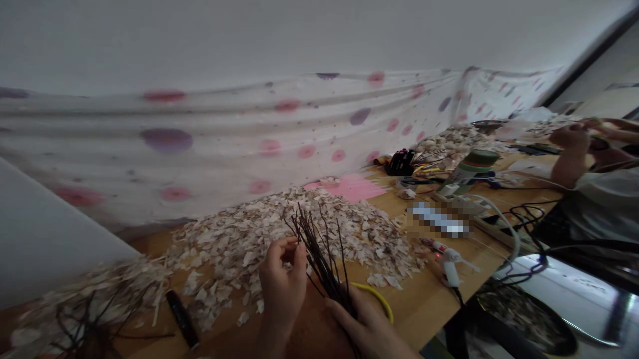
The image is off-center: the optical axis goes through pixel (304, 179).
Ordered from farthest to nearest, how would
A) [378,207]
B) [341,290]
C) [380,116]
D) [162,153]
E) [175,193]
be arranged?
[380,116], [378,207], [175,193], [162,153], [341,290]

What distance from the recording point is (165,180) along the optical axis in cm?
43.7

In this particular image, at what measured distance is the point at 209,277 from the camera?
387 millimetres

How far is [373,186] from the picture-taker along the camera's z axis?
69.6cm

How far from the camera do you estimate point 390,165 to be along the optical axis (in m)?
0.76

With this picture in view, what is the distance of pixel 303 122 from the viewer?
1.652 ft

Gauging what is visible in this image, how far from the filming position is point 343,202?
23.28 inches

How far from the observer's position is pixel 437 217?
505mm

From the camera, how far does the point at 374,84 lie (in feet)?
1.77

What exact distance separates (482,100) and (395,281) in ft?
4.97

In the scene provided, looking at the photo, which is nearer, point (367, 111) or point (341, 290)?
point (341, 290)

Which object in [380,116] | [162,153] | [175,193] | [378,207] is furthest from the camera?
[380,116]

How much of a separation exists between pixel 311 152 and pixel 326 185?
20.9 cm

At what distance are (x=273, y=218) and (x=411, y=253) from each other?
0.41 m

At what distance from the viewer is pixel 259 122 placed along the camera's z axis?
0.44 m

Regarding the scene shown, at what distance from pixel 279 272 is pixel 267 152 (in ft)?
1.41

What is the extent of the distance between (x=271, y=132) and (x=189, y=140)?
0.703ft

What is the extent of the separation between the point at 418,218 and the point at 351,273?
348mm

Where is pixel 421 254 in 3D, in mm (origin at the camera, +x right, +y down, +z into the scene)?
(306, 259, 412)

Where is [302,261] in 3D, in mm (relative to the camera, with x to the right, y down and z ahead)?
(-4, 160, 234)

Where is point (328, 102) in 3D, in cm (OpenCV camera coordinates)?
(7.4, -33.1, 50.6)

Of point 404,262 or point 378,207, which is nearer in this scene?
point 404,262

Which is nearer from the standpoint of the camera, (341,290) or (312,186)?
(341,290)
